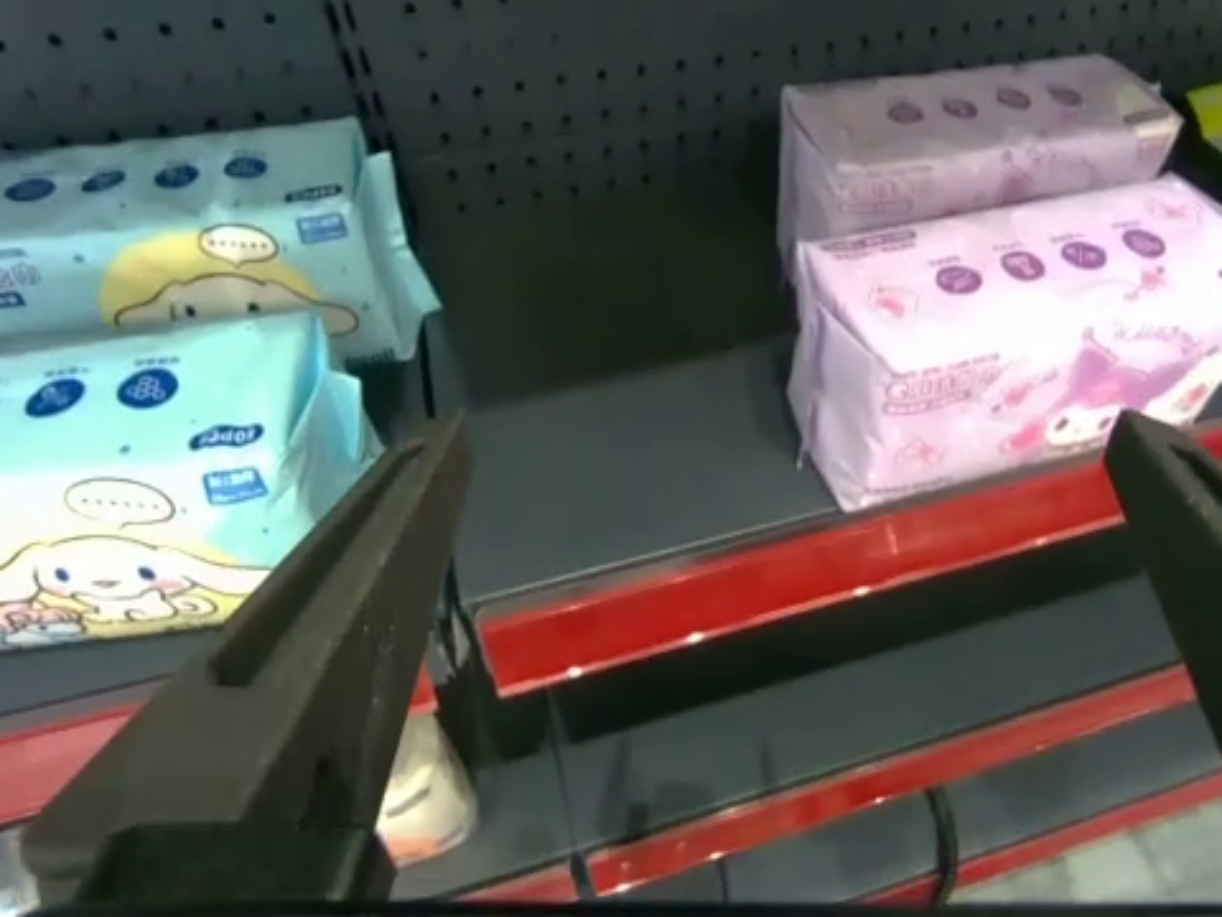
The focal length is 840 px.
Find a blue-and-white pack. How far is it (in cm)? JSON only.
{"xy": [136, 469], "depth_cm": 28.8}
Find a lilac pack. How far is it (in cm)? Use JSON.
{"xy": [1019, 319], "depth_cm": 34.9}
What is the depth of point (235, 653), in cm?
8.3
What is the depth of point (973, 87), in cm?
46.7
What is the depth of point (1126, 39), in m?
0.611
